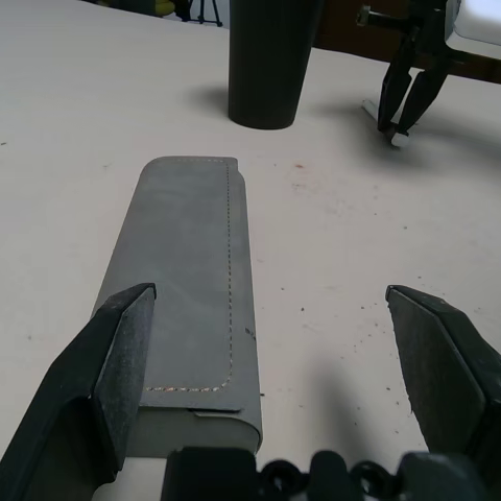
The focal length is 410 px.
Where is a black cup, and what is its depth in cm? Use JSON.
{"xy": [271, 31], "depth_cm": 29.3}
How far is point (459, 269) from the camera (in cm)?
21.3
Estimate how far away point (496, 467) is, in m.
0.072
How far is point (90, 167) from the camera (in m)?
0.267
